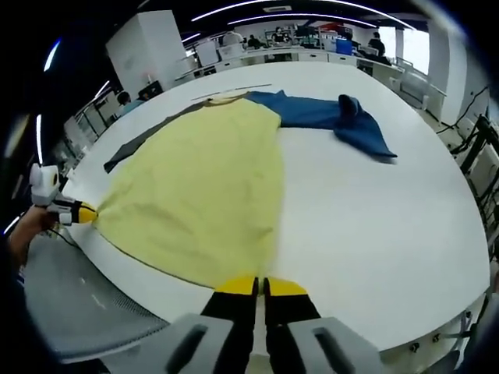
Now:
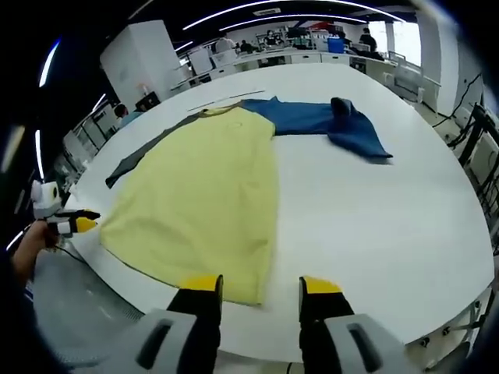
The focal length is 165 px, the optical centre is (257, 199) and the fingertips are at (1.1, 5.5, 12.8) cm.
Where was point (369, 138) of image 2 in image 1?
[374, 137]
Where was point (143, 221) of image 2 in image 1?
[141, 207]
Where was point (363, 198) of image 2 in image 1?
[367, 194]
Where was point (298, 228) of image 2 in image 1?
[302, 220]
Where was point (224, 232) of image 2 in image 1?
[225, 221]
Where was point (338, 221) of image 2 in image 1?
[342, 216]
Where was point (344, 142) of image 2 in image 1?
[349, 138]
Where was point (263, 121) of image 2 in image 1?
[269, 113]
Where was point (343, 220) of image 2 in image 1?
[347, 215]
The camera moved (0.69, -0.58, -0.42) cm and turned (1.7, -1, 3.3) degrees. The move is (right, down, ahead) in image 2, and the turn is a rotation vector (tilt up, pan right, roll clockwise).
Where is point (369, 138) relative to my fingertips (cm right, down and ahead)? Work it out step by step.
Same point in image 1: (374, 137)
Lens distortion: too large to triangulate
Estimated depth: about 20.1 cm
Right of the camera: about 17.5 cm
Down from the camera: about -9.7 cm
From the fingertips = (right, down, depth) - fingertips = (17.5, -9.7, 20.1) - (1.1, 5.5, 12.8) = (16.4, -15.2, 7.3) cm
Between the fingers? no
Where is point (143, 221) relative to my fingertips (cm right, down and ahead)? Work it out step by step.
Same point in image 1: (141, 207)
Lens distortion: too large to triangulate
Estimated depth: about 20.8 cm
Right of the camera: about -17.6 cm
Down from the camera: about 3.3 cm
From the fingertips = (right, down, depth) - fingertips = (-17.6, 3.3, 20.8) - (1.1, 5.5, 12.8) = (-18.7, -2.2, 8.0) cm
Between the fingers? no
